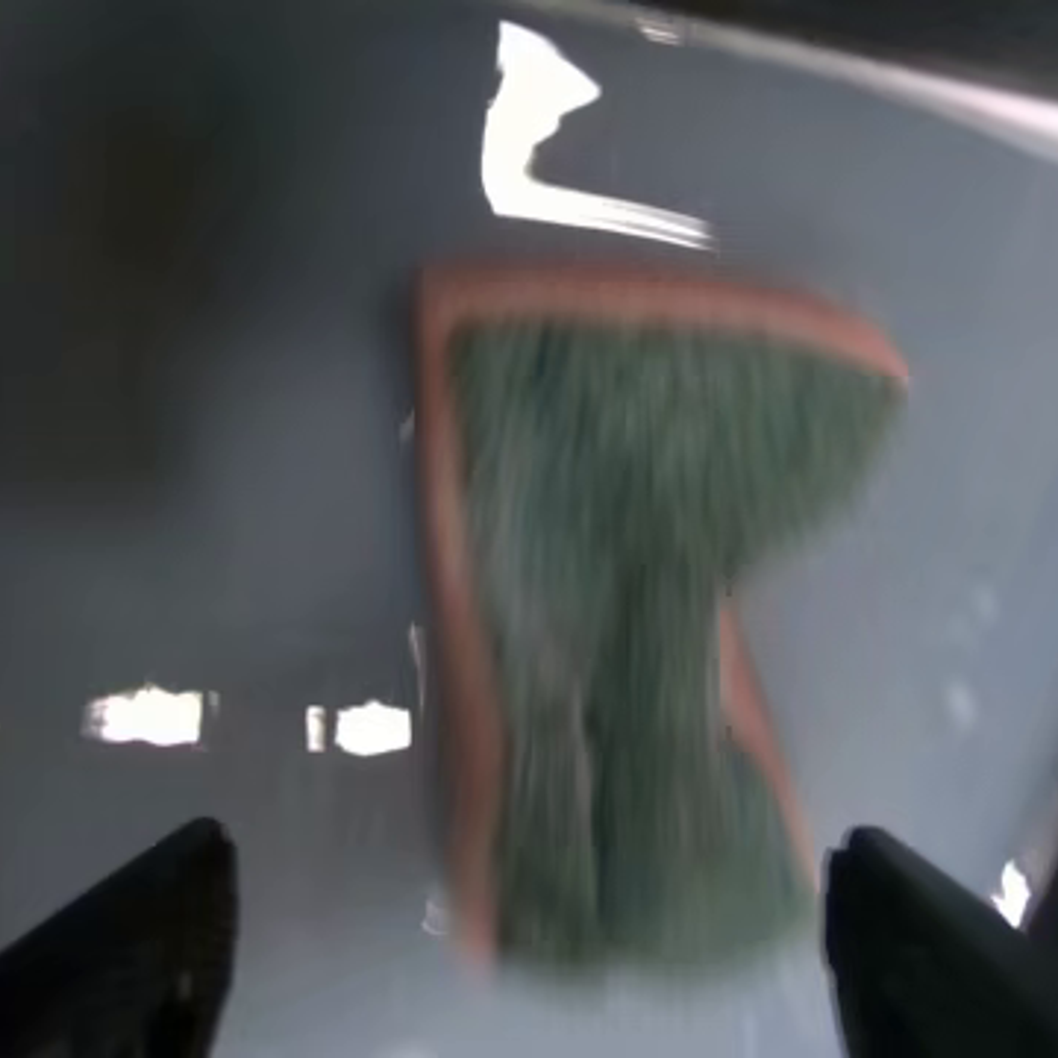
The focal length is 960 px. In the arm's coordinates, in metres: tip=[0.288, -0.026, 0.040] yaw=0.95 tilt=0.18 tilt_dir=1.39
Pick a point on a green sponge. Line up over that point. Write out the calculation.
Green sponge: pixel (636, 648)
Going straight down, the gripper lands at: (483, 681)
Gap right in the image ≈ 0.020 m
Gap up in the image ≈ 0.005 m
Image right, in the arm's axes = (cos(yaw), sin(yaw)) = (cos(0.95), sin(0.95)) = (0.582, 0.813)
Image up, in the arm's axes = (-sin(yaw), cos(yaw)) = (-0.813, 0.582)
Move = gap right · image right + gap up · image up = 0.020 · (0.582, 0.813) + 0.005 · (-0.813, 0.582) = (0.008, 0.019) m
New position = tip + move = (0.288, -0.026) + (0.008, 0.019) = (0.296, -0.007) m
Length of the move = √(0.008² + 0.019²) = 0.021 m
Lined up before the move (within 0.02 m)? 0.021 ≥ 0.02, so no
